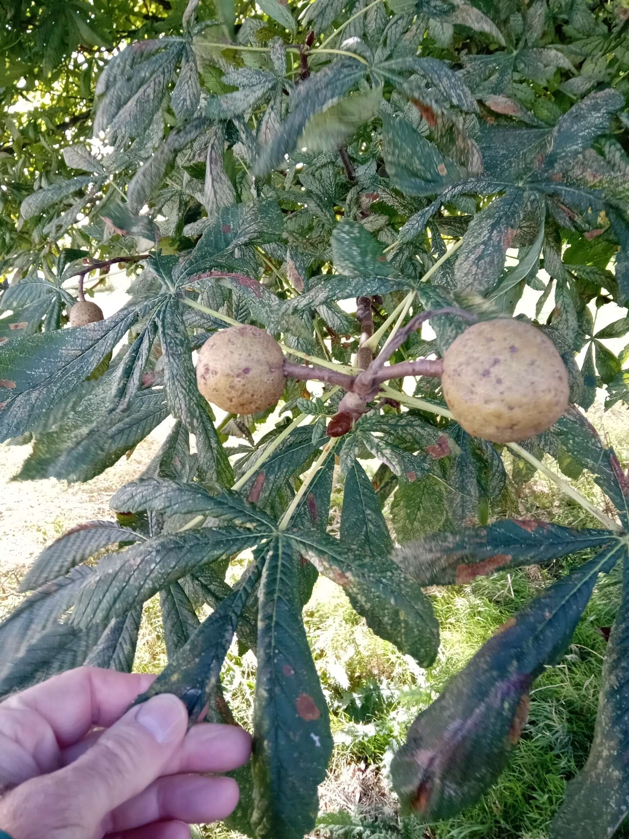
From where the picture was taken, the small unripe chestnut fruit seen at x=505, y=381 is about 24.3 centimetres away.
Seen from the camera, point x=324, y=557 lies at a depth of 31.7 centimetres.
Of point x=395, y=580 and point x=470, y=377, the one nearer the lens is point x=470, y=377.
